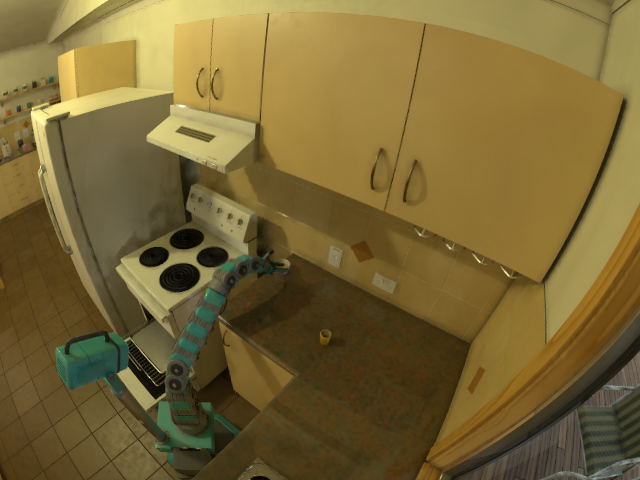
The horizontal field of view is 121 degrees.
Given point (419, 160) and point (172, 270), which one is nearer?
point (419, 160)

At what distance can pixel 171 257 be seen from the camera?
60.66 inches

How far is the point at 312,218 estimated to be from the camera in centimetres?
150.0

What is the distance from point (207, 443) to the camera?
3.641 feet

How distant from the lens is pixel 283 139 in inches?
38.96

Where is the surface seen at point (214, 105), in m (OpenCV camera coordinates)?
(-0.432, -0.551, 1.104)

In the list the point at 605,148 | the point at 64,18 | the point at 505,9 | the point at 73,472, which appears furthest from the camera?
the point at 64,18

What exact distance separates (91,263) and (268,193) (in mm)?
1146

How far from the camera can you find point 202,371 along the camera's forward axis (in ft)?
5.50

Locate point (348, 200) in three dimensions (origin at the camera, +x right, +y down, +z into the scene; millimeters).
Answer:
(127, -176, 1333)

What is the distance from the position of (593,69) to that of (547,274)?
0.68 m

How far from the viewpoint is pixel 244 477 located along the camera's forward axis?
2.361 ft

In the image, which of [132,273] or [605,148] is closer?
[605,148]

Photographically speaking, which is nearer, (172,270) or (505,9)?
(505,9)

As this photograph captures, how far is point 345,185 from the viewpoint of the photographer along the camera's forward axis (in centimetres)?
93.4

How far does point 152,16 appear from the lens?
1522 millimetres

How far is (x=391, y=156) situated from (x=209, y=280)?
108.2cm

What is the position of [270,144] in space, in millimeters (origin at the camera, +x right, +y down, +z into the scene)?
(-176, -340, 1031)

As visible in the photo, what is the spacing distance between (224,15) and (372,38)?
1070 millimetres

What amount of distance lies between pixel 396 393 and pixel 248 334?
2.124 feet

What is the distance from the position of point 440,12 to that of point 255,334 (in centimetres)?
142.3

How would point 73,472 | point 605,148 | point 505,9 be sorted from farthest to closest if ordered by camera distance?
point 73,472 → point 505,9 → point 605,148

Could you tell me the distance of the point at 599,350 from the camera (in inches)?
13.90
